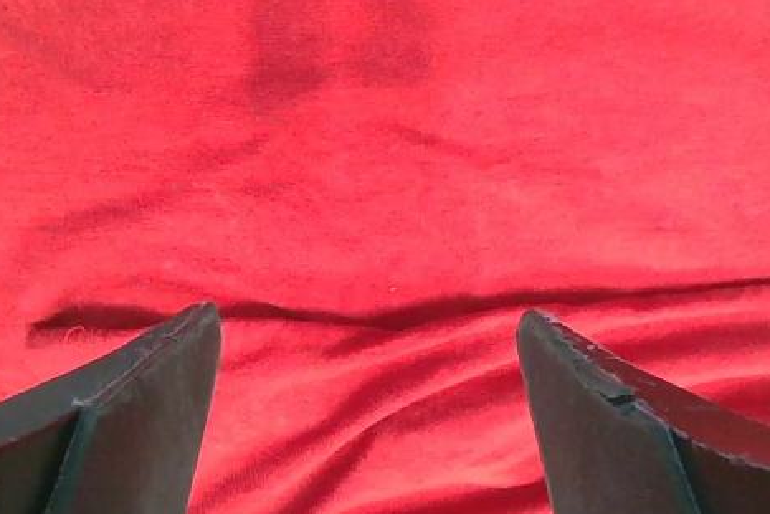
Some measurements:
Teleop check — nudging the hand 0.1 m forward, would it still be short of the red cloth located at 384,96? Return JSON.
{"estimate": false}
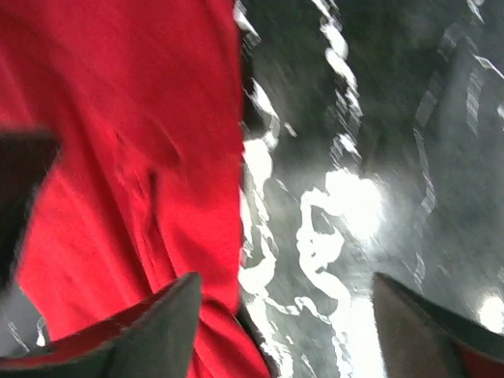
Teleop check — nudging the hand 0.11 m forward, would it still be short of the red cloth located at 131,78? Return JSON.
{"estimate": false}
